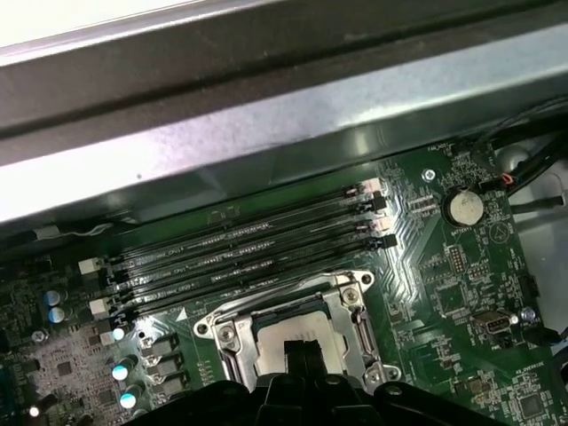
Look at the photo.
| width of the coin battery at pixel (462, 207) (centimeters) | 2.4 |
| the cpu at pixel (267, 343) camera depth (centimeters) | 18.6 |
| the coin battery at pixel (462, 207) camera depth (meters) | 0.198 |
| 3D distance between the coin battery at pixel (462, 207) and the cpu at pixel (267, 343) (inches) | 5.2 |
